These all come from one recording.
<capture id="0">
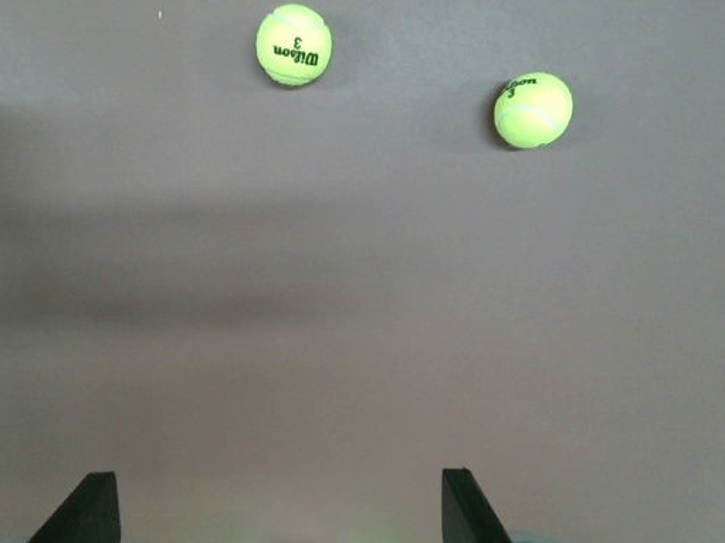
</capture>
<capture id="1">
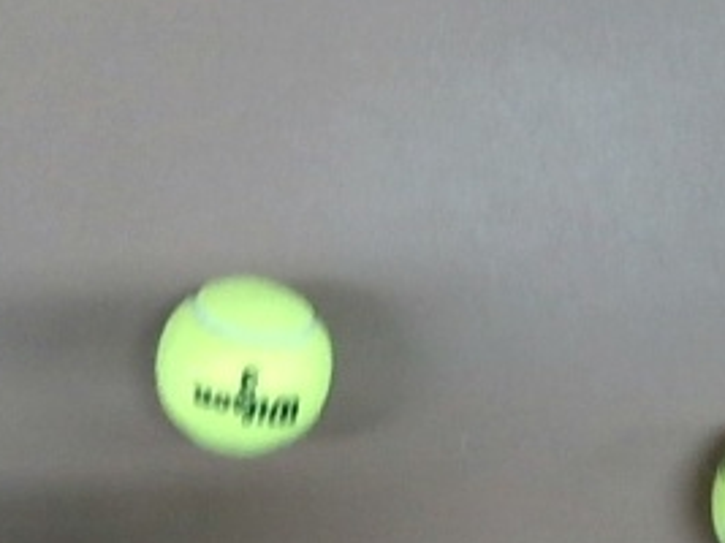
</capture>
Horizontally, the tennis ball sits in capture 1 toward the left.
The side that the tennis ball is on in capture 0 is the right.
